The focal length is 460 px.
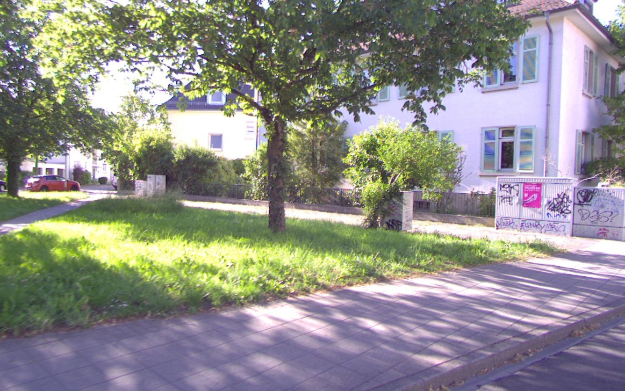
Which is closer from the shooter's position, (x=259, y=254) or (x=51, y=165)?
(x=259, y=254)

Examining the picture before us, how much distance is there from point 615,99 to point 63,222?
21029 mm

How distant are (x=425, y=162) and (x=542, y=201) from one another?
456 centimetres

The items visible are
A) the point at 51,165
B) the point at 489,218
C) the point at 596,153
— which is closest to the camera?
the point at 489,218

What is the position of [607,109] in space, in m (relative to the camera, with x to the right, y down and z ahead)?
(13.40, -3.83, 23.21)

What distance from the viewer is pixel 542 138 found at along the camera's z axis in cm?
1872

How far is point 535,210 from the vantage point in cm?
1459

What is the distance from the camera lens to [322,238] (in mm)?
9958

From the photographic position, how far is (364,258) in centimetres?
751

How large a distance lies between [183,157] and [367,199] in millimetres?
17300

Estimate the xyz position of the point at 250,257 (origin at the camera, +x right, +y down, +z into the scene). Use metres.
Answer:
(-0.93, 0.89, 6.84)

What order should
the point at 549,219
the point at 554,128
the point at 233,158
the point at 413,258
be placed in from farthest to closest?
the point at 233,158, the point at 554,128, the point at 549,219, the point at 413,258

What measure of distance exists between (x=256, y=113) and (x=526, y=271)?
725cm

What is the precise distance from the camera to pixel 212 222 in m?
12.6

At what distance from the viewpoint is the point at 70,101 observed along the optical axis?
22.9 m

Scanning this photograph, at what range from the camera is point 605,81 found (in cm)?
2279

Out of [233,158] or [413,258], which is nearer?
[413,258]

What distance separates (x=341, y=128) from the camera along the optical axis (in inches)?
929

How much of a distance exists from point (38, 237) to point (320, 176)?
52.8ft

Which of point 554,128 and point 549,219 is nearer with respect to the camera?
point 549,219

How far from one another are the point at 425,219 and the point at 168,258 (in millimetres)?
11875

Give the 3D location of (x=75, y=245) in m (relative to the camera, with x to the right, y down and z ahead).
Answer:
(-4.24, 0.87, 7.84)

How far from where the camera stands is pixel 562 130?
18.3 m
